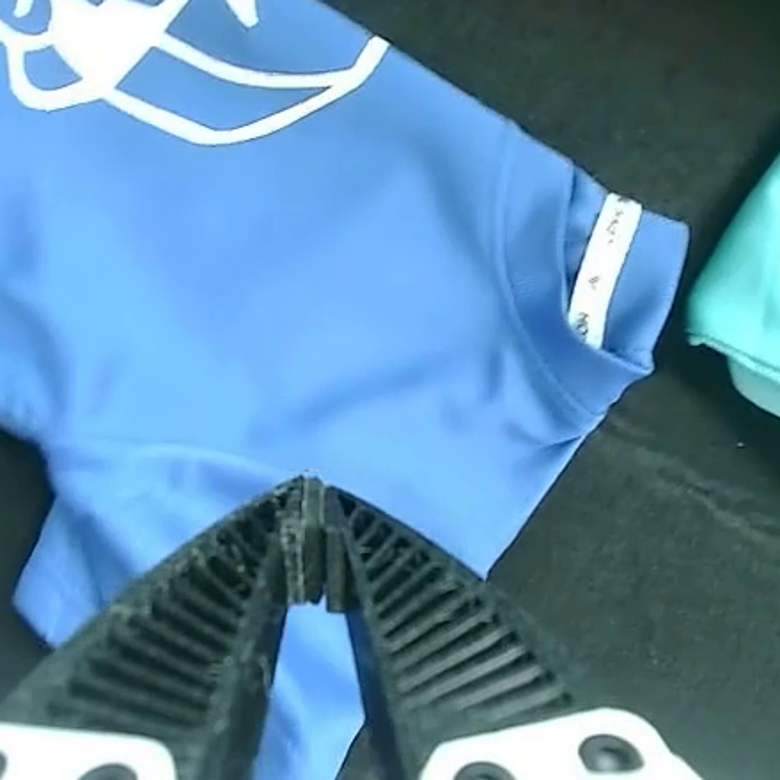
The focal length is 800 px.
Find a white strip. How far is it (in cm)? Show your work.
Location: (612, 236)
Opposite edges: (581, 337), (623, 198)
Span in the image = √((623 − 581)² + (337 − 198)²) = 145 px
Actual span ≈ 4.4 cm
Depth = focal length × actual span / span in the image = 800 × 4.4 / 145 = 24.3 cm
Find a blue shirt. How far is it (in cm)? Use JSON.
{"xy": [151, 213], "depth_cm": 24.0}
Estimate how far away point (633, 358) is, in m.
0.24
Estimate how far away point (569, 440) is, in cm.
25.2
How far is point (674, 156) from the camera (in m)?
0.27
